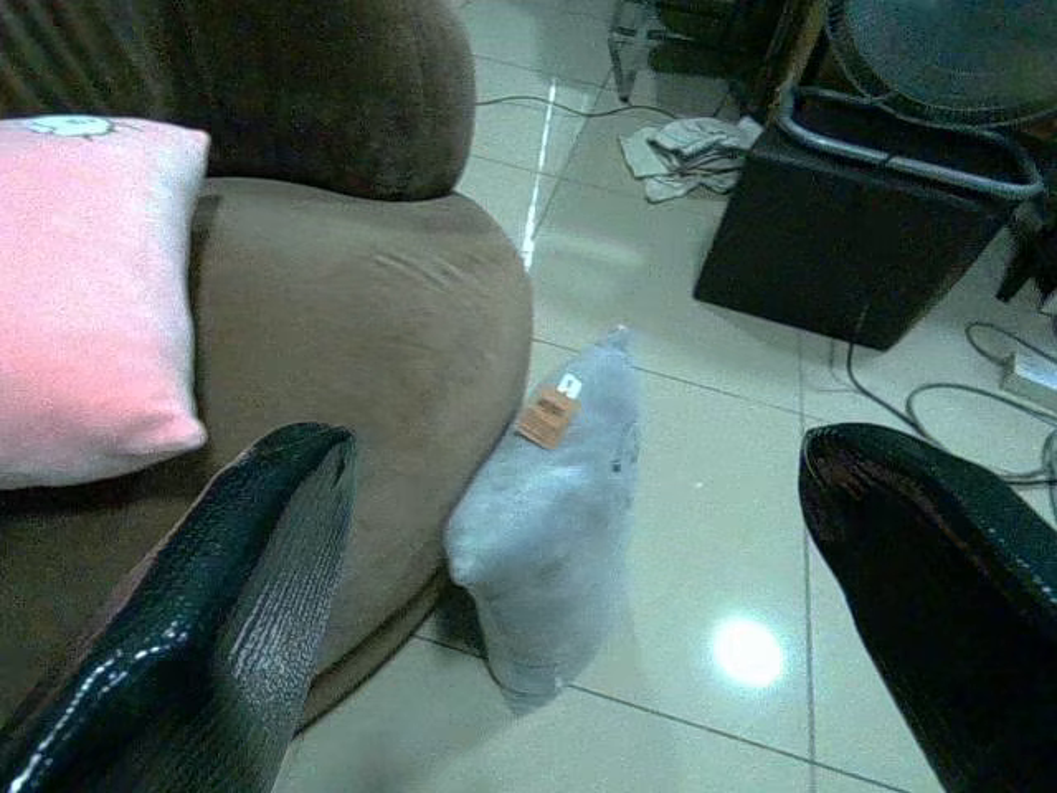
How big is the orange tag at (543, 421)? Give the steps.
True size ≈ 4.7 cm
Edges: (533, 442), (559, 392)
Apparent size = sqrt((559 - 533)^2 + (442 - 392)^2) = 56 px
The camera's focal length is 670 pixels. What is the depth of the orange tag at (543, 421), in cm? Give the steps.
Depth = focal length * true size / apparent size = 670 * 4.7 / 56 = 56.2 cm
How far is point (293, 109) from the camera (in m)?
0.69
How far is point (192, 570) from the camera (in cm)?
6.0
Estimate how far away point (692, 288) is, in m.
1.26
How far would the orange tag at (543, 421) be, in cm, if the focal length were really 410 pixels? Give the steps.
Depth = focal length * true size / apparent size = 410 * 4.7 / 56 = 34.4 cm
